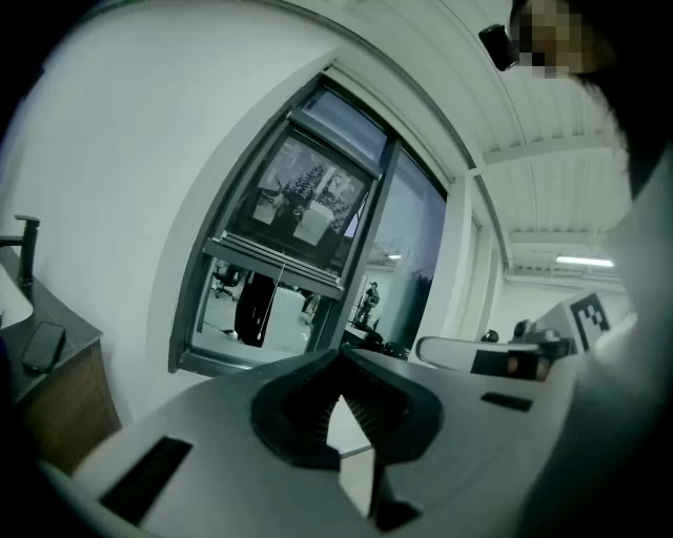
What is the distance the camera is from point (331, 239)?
87.0cm

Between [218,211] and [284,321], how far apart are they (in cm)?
66.3

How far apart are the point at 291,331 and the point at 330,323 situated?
0.244 meters

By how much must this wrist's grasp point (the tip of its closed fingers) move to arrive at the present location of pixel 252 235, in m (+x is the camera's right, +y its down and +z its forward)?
(-0.399, -0.210, 0.563)

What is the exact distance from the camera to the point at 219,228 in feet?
1.910

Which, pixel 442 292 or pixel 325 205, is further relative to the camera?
pixel 442 292

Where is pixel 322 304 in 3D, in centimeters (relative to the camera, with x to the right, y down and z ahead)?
(-9.3, 20.9, 94.1)

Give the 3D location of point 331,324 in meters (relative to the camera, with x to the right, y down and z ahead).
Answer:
(-0.034, 0.316, 0.889)

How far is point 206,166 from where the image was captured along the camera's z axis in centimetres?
34.4

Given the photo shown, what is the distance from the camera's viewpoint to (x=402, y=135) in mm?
1019

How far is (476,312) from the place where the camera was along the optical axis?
1646 millimetres

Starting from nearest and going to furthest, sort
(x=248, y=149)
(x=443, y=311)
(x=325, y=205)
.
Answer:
1. (x=248, y=149)
2. (x=325, y=205)
3. (x=443, y=311)

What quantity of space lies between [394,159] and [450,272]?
1.024 meters

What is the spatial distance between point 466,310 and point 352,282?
6.320 feet

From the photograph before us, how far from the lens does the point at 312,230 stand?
0.814 metres

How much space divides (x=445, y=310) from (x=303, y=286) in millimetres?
1123

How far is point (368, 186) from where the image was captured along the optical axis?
97.3 centimetres

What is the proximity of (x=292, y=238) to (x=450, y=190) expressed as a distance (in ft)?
5.648

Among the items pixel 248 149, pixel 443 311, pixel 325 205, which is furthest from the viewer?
pixel 443 311

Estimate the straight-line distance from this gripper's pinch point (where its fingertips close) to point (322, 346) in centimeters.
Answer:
87.4

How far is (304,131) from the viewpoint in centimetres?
73.4

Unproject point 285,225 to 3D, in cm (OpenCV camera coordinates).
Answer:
(-25.6, -21.8, 74.3)

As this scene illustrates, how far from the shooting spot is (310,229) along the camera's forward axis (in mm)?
808

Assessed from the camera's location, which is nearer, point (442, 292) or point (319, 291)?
point (319, 291)

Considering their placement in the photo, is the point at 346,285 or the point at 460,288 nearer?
the point at 346,285

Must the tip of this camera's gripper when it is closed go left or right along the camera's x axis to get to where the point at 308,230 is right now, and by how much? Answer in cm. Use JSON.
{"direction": "left", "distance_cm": 15.9}

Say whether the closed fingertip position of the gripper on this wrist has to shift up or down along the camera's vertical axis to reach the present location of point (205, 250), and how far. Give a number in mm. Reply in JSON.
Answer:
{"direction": "up", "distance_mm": 135}
